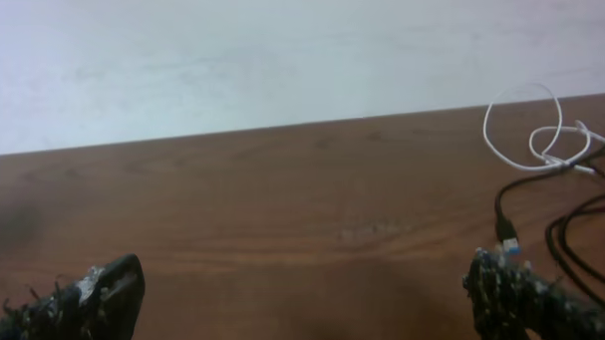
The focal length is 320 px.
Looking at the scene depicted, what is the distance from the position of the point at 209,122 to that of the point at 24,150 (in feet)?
1.334

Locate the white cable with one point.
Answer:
(556,162)

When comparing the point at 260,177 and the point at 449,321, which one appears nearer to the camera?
the point at 449,321

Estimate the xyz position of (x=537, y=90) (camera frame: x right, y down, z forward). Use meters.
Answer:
(0.429, -0.146, 0.590)

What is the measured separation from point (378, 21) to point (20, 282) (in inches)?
23.70

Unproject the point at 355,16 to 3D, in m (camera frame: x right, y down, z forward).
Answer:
(0.087, -0.252, 0.529)

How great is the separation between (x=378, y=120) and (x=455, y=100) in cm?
14.8

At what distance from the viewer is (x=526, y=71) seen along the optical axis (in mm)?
572

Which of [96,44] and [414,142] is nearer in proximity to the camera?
[414,142]

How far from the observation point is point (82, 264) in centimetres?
36.6

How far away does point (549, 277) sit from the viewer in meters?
0.285

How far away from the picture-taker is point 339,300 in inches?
11.41

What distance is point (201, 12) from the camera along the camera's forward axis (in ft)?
1.733

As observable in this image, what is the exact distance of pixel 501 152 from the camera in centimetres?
46.6

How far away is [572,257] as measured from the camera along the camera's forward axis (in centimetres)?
29.9

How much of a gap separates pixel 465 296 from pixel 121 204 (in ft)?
1.465

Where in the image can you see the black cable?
(500, 203)

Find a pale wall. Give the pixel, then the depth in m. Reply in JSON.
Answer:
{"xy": [283, 52], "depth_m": 0.560}

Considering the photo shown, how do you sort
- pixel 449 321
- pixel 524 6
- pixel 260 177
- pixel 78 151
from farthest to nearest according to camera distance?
1. pixel 78 151
2. pixel 524 6
3. pixel 260 177
4. pixel 449 321

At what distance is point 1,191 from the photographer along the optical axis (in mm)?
535
